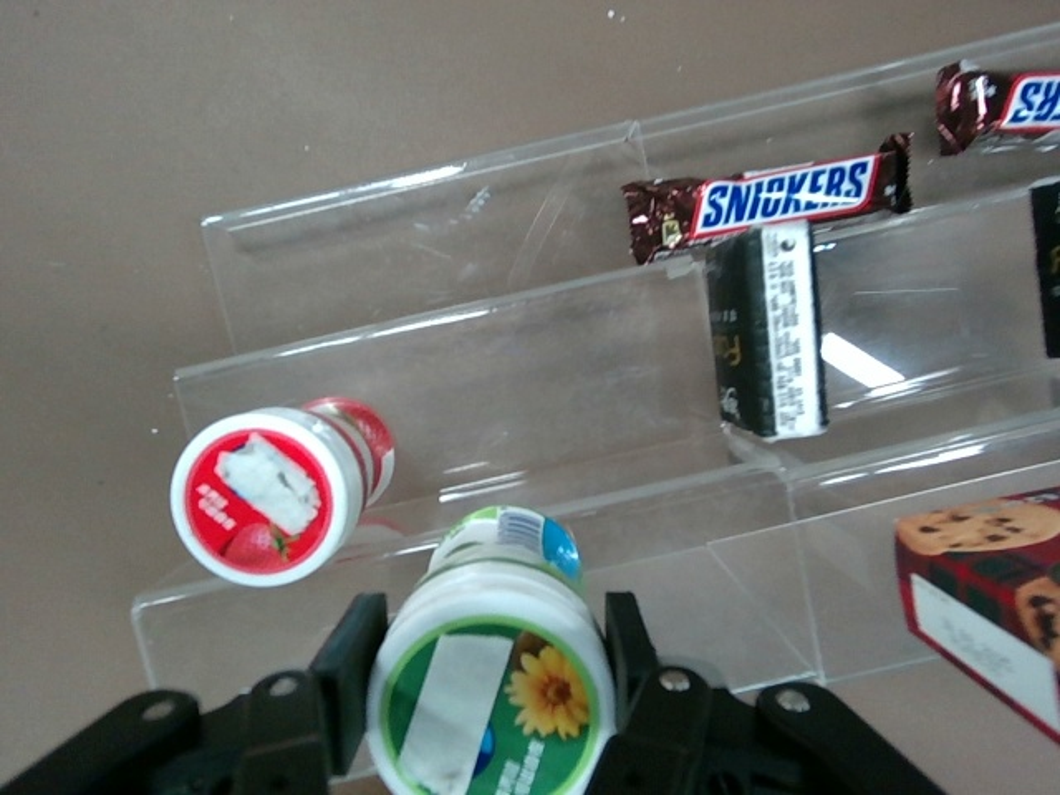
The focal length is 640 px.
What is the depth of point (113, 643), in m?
0.370
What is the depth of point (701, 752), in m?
0.082
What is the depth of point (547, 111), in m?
0.354
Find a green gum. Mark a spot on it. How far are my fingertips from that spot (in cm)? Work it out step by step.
Where the fingertips would meet: at (497, 617), depth ≈ 15.5 cm
Green gum: at (484, 694), depth ≈ 13.3 cm
Forward = object depth − fingertip depth = 13.3 − 15.5 = -2.2 cm
Right of the fingertips ≈ -0.1 cm
Down from the fingertips ≈ 0.9 cm
Total distance = √(forward² + right² + down²) = √((-2.2)² + (-0.1)² + 0.9²) = 2.4 cm
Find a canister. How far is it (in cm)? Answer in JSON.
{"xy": [269, 494], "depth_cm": 19.2}
